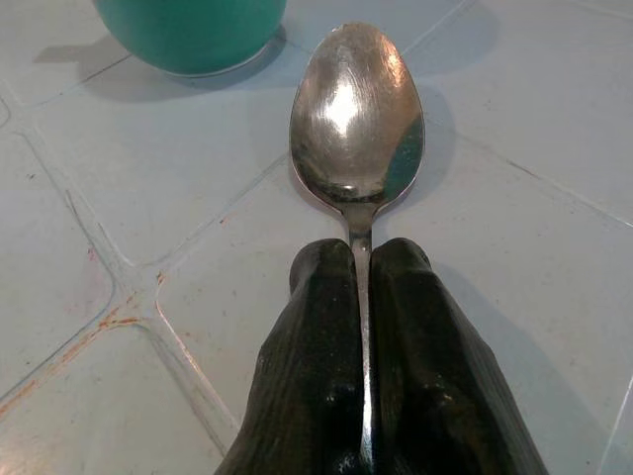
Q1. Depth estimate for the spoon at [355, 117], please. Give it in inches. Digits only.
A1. 4.7

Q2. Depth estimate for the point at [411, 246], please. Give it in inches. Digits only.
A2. 3.7

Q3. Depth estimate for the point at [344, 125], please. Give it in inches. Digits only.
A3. 4.7

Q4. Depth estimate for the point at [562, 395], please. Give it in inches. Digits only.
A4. 3.5

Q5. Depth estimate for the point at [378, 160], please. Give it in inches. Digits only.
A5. 4.6

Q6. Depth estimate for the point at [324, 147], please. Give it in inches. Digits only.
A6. 4.7

